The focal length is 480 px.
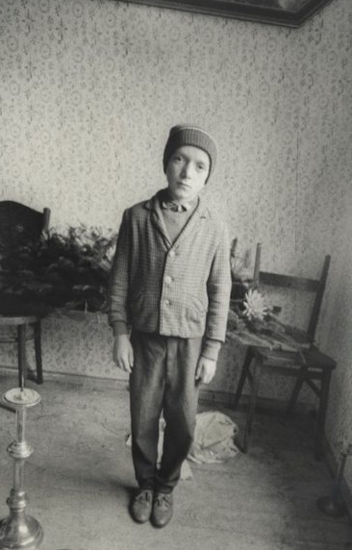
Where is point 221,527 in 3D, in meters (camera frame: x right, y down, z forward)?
(0.21, 1.17, 2.07)

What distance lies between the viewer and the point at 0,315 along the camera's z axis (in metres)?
2.78

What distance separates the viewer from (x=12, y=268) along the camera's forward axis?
3.23 metres

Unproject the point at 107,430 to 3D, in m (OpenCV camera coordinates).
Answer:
(-0.41, 0.94, 2.84)

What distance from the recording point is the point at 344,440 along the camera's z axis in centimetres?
258

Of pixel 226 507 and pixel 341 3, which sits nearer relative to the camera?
pixel 226 507

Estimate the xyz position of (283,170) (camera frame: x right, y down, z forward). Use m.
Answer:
(0.71, -0.66, 3.21)

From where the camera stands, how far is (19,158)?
333 cm

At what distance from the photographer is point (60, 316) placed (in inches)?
134

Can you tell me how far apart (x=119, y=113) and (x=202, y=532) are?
251 centimetres

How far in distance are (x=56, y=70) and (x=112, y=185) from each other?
72 cm

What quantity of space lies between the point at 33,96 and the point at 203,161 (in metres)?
1.77

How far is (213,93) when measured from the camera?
125 inches

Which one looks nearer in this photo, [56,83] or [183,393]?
[183,393]

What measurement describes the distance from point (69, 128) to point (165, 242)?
5.37 feet

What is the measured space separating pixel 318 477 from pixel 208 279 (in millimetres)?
1401

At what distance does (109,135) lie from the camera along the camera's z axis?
3.26 metres

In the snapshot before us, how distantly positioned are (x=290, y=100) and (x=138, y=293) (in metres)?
1.82

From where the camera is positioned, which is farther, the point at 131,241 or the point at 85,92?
the point at 85,92

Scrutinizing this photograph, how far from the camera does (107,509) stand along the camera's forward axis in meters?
2.12

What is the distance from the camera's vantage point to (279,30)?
308cm
